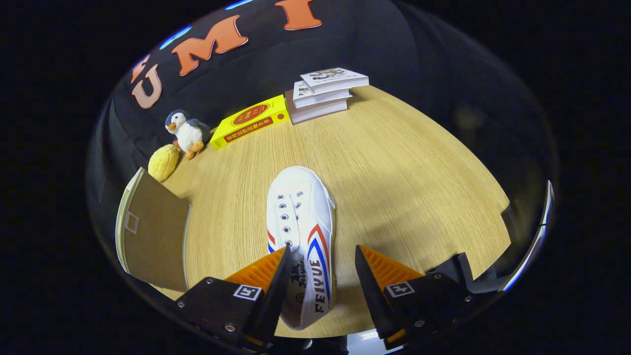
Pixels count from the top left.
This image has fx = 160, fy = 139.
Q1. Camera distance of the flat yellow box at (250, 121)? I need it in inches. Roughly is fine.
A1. 15

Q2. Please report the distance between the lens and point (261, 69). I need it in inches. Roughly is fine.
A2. 19

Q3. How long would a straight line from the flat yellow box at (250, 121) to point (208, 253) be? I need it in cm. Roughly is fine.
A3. 39

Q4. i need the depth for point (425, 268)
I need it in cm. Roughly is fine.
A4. 13

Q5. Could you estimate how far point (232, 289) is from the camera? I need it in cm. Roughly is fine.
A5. 6

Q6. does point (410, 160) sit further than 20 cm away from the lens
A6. yes

